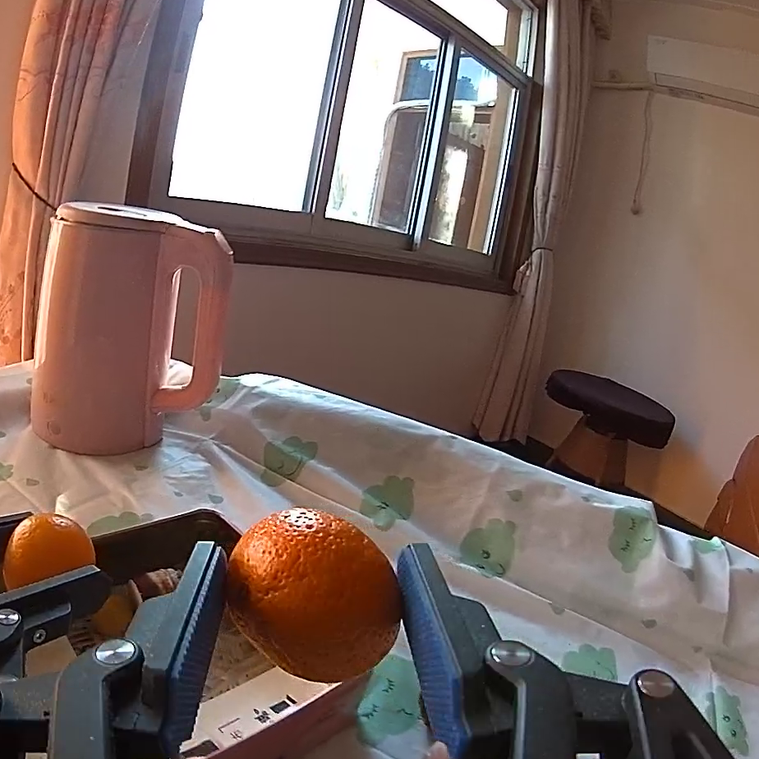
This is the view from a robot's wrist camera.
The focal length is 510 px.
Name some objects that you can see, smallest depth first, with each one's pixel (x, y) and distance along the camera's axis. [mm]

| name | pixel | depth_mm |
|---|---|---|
| pink electric kettle | [108, 300] | 388 |
| black stool | [614, 415] | 1709 |

